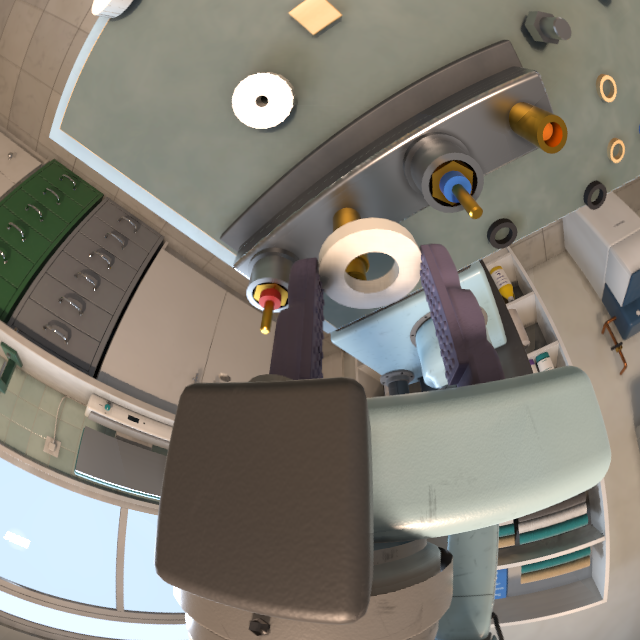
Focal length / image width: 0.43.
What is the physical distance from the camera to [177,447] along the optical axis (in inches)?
1.38

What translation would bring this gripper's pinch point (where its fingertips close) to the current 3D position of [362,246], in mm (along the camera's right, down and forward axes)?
(15, -6, -18)

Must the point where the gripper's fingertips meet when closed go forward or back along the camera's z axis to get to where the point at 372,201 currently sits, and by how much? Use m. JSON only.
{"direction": "forward", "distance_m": 0.069}

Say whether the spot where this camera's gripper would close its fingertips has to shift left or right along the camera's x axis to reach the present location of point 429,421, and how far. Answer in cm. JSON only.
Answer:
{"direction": "right", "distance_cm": 2.1}

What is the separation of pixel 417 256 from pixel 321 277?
0.131ft

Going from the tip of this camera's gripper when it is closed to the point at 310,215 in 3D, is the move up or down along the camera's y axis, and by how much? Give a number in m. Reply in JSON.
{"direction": "up", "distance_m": 0.058}

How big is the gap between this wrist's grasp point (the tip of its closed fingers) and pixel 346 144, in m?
0.132

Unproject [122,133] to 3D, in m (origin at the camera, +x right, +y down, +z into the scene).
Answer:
(-0.178, -0.168, 0.160)

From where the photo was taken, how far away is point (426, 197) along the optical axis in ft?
0.482

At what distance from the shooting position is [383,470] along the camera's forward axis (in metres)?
0.046

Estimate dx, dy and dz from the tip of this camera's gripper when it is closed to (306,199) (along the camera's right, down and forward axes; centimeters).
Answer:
(-1.1, -7.1, 7.9)

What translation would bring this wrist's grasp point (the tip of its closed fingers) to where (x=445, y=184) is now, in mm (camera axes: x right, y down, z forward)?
(71, -56, 15)

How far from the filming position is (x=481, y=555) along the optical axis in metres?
0.197

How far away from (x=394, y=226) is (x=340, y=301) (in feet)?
0.139

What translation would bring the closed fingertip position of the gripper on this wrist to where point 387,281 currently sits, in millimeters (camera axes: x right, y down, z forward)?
(29, 4, 1)

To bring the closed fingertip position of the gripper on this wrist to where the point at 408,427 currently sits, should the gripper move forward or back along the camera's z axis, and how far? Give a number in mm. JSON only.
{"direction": "back", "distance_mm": 67}

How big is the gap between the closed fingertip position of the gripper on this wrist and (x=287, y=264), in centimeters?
11.0

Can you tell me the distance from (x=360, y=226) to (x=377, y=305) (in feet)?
0.139

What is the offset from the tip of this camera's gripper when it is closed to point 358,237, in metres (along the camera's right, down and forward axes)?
(0.013, -0.009, -0.021)

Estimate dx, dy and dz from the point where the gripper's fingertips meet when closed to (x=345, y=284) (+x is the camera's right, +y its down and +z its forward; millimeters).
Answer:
(10, 6, -2)
